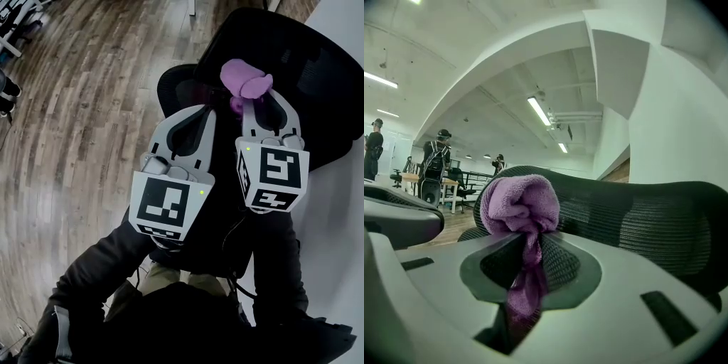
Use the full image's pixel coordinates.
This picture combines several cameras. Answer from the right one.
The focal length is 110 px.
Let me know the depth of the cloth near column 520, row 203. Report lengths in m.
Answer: The range from the camera to the cloth near column 520, row 203 is 0.10 m.
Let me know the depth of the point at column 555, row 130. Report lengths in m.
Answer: The range from the camera to the point at column 555, row 130 is 3.27 m.
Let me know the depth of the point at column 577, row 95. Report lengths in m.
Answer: The range from the camera to the point at column 577, row 95 is 2.08 m.
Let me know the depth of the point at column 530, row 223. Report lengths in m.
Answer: The range from the camera to the point at column 530, row 223 is 0.10 m.
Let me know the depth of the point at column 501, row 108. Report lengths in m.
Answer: The range from the camera to the point at column 501, row 108 is 2.82 m.
